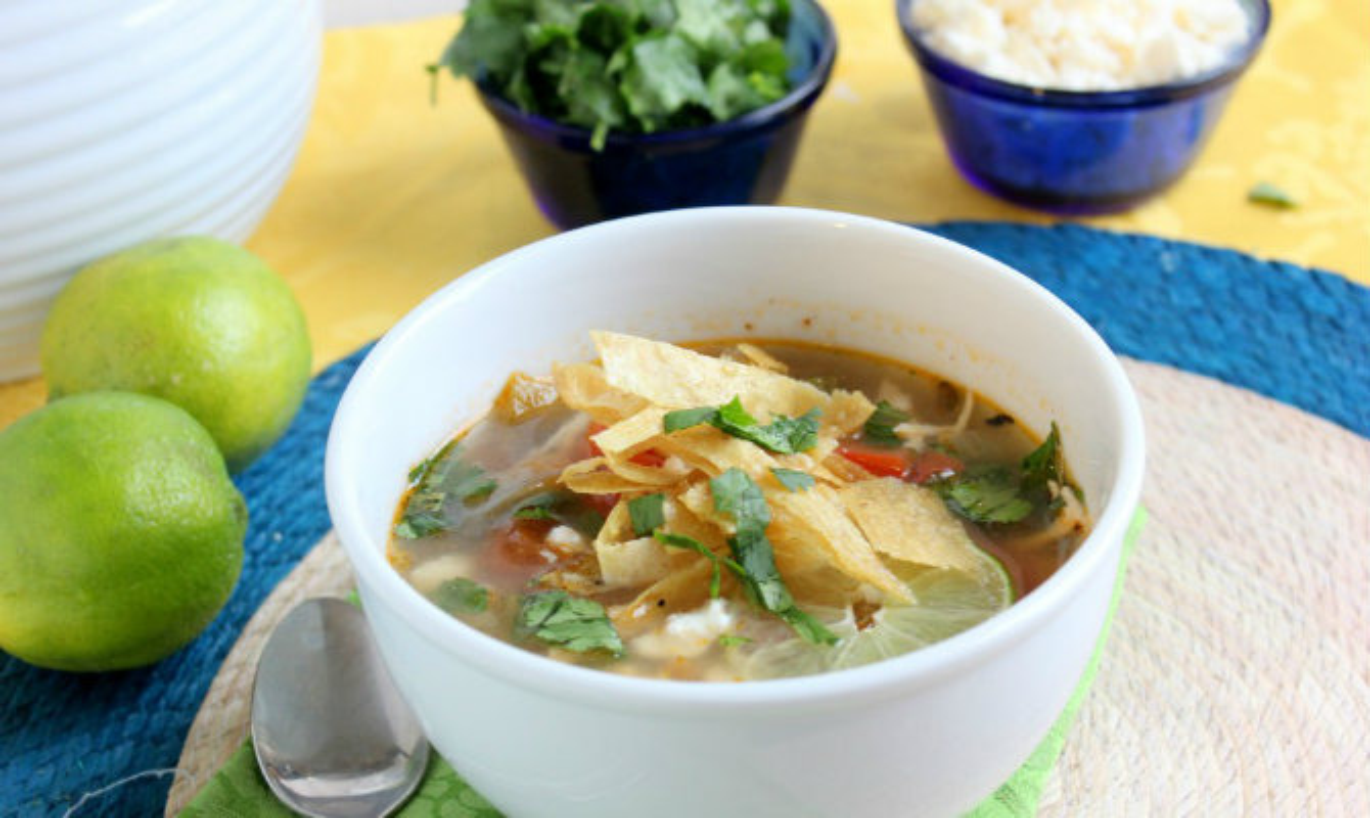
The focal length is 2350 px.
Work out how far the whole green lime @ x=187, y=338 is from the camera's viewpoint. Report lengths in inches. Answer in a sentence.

From the viewpoint of this photo, the whole green lime @ x=187, y=338 is 21.4 in away.

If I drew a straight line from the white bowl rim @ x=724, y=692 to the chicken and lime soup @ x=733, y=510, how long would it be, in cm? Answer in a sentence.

Between the white bowl rim @ x=724, y=692 and the chicken and lime soup @ x=733, y=510, the distance is 5.8 cm.

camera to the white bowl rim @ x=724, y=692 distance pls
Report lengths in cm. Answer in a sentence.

Looking through the camera, the white bowl rim @ x=724, y=692 is about 35.3 cm away.

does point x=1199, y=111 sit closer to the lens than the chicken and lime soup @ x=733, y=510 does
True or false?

False

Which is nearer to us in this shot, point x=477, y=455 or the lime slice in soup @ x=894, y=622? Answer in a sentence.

Of point x=477, y=455 and the lime slice in soup @ x=894, y=622, nearest the camera position is the lime slice in soup @ x=894, y=622.

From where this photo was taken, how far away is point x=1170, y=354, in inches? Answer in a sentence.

Point x=1170, y=354 appears at a camera distance of 22.6 in.

